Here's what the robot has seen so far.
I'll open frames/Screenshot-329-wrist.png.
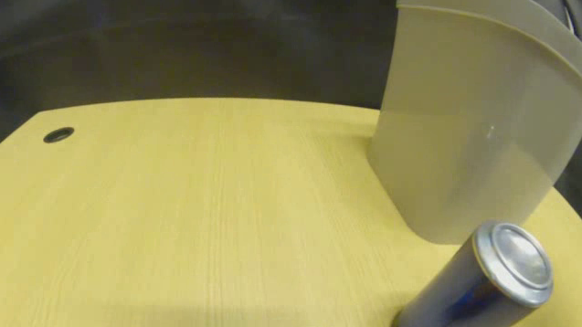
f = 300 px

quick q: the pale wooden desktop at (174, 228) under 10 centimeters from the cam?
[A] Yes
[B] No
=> [B]
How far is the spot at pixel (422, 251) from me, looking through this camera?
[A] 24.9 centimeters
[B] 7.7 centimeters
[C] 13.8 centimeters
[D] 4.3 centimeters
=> [A]
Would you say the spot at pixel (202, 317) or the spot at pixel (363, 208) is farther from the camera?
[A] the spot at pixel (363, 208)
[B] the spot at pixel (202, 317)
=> [A]
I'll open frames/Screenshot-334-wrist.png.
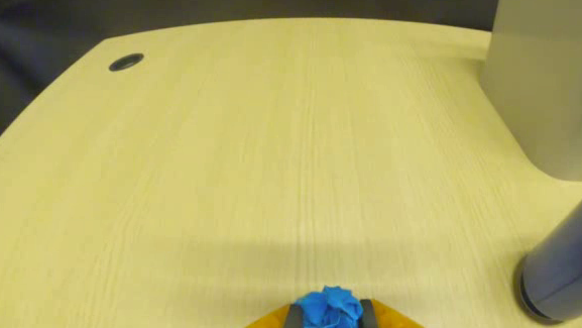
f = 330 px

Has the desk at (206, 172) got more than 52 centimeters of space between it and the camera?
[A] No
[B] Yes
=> [A]
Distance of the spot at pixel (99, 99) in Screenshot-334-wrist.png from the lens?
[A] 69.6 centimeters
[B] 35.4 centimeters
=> [B]
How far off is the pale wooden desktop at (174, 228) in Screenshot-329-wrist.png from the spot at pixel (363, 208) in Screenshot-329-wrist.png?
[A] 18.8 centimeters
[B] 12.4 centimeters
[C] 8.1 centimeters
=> [A]
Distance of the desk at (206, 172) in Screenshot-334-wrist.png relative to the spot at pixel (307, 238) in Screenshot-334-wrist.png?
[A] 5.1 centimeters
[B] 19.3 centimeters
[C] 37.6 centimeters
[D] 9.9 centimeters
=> [D]
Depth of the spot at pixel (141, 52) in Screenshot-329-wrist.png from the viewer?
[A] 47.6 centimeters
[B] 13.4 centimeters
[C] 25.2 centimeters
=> [A]
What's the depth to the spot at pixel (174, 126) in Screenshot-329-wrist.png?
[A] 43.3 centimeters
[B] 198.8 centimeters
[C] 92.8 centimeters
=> [A]
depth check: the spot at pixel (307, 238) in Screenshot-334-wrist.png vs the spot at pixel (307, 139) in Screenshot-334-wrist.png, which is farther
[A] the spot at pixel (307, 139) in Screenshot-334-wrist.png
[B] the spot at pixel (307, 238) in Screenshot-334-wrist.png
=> [A]
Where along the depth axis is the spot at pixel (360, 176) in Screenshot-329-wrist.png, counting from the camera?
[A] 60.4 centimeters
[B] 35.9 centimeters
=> [B]
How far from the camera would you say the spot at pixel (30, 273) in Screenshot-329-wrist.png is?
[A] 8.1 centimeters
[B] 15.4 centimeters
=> [B]
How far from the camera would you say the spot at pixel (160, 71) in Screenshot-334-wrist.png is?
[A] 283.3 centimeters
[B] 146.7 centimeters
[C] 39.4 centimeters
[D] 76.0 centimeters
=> [C]
